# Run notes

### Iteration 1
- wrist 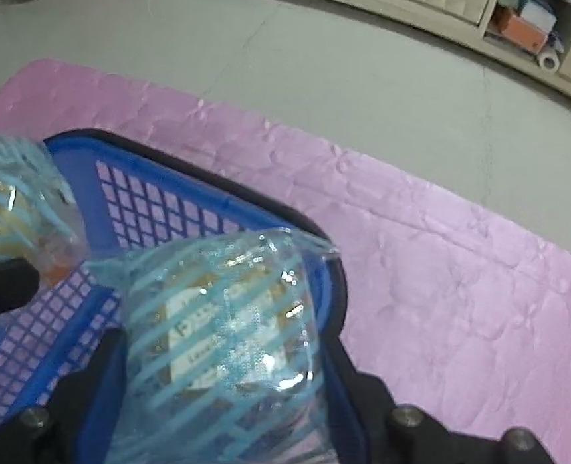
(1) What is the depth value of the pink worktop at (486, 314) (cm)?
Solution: The depth is 29.0 cm.
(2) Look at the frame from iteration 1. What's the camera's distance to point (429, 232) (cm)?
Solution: 32.3 cm from the camera.
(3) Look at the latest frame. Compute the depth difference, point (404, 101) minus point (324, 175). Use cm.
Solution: 71.6 cm more distance.

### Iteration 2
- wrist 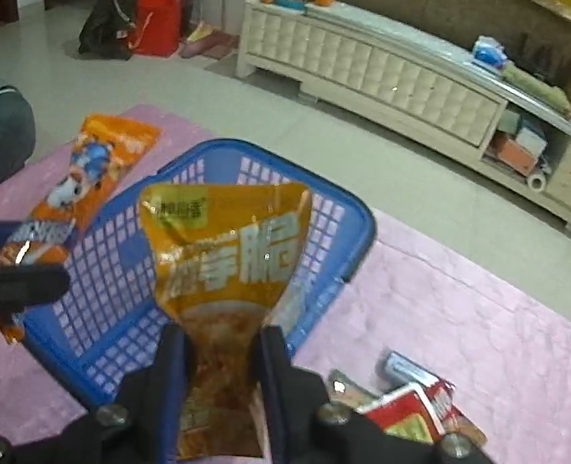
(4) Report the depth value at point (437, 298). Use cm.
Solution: About 45.0 cm from the camera.
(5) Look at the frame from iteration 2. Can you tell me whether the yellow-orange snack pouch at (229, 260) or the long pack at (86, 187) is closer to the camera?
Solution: The yellow-orange snack pouch is the nearer one.
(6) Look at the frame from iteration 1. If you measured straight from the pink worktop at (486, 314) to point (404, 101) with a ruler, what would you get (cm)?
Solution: Somewhere around 89.2 cm.

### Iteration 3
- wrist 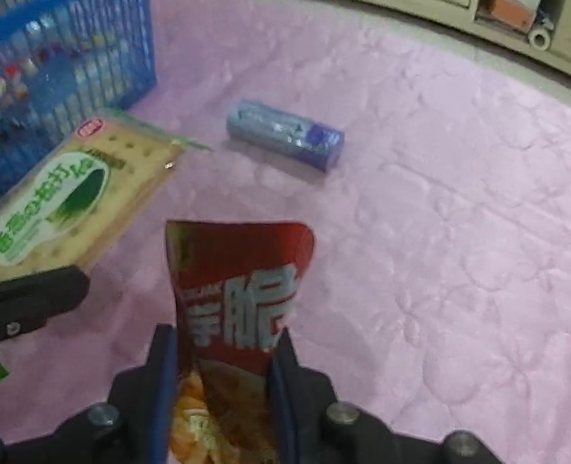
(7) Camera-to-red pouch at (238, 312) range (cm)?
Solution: Maybe 9.9 cm.
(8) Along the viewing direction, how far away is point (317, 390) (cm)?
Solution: 8.8 cm, roughly.
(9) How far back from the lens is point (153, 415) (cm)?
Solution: Depth: 7.5 cm.
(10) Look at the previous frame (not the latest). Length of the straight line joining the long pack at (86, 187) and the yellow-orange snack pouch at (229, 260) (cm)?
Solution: roughly 8.0 cm
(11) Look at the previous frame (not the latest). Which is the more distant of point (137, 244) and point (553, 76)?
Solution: Point (553, 76) is farther.
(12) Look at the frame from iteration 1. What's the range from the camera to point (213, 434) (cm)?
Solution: That's 9.1 cm.
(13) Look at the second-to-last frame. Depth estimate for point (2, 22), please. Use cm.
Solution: Somewhere near 206.3 cm.
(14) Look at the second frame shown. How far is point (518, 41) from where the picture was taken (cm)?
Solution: 140.0 cm from the camera.
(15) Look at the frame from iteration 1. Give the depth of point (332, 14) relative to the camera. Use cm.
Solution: Roughly 126.1 cm.
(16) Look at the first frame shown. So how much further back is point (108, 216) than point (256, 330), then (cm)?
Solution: Estimated 12.4 cm.
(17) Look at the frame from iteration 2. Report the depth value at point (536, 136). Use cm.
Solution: It's about 132.4 cm away.
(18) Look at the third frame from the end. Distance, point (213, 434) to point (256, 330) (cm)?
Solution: Around 2.9 cm.
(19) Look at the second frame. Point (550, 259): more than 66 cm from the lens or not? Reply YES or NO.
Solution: YES.
